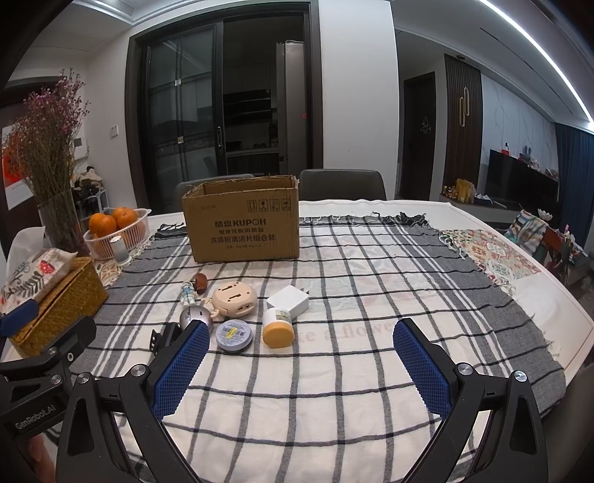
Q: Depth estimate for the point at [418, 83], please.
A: 235.9 cm
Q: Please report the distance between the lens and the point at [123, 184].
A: 144.2 cm
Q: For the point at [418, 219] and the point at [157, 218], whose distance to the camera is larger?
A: the point at [157, 218]
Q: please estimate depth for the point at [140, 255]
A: 51.3 cm
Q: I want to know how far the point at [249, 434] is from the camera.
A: 17.7 cm
